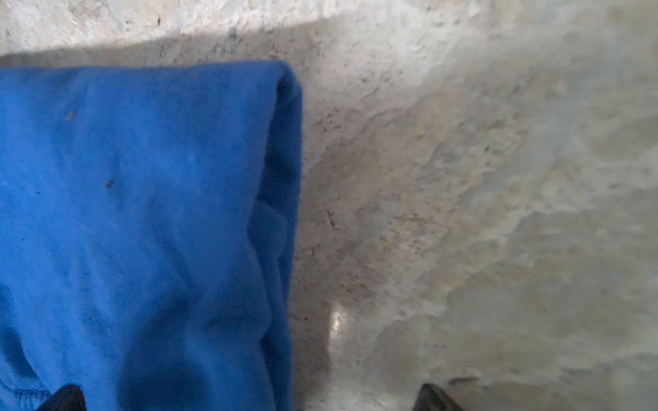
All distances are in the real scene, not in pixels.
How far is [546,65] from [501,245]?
3.7 centimetres

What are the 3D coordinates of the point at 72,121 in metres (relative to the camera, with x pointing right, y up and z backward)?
(-0.076, 0.023, -0.091)

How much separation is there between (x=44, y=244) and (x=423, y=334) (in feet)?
0.397

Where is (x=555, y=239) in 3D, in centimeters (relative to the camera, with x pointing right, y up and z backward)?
(4.7, -0.7, -9.3)

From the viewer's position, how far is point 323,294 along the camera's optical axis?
4.28 inches

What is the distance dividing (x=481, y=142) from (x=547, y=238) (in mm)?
24

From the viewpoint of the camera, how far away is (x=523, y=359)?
9.8 cm

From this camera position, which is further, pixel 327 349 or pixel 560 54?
pixel 327 349

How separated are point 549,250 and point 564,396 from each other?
32mm

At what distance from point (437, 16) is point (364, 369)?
3.46 inches

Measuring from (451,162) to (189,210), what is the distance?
6.5 cm

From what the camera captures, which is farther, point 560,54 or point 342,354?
point 342,354

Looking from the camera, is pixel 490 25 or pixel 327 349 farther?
pixel 327 349

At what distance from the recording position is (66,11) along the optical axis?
11.9 centimetres

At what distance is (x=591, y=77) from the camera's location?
0.087 metres

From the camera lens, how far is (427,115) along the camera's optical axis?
9.5cm

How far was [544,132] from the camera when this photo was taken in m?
0.091

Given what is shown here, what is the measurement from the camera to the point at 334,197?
10.4 cm

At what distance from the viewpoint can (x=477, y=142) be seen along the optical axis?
0.094m

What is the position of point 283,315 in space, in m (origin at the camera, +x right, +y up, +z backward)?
(-0.014, -0.029, -0.101)

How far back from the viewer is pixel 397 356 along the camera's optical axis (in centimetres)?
10.6
